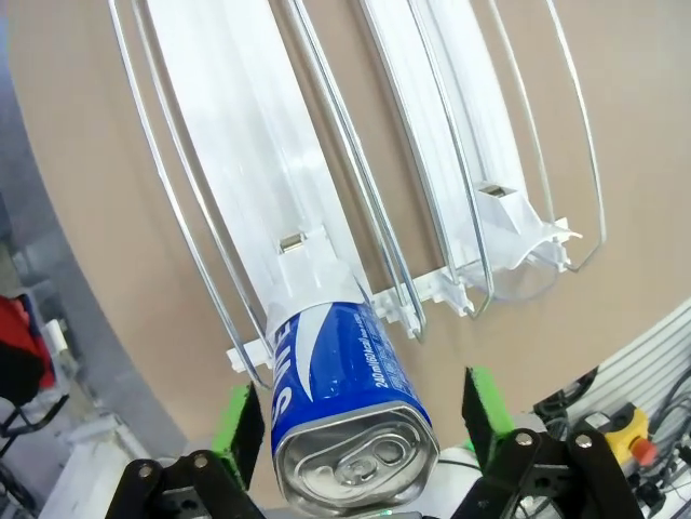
The camera is separated from the surface at column 62, row 143 by 18 cm.
From where the picture was taken, the blue can at column 342, row 399 is about 11 cm away.
Measured in 3D, the distance from the surface at column 651, row 39 to the blue can at column 342, row 399 is 37 cm.
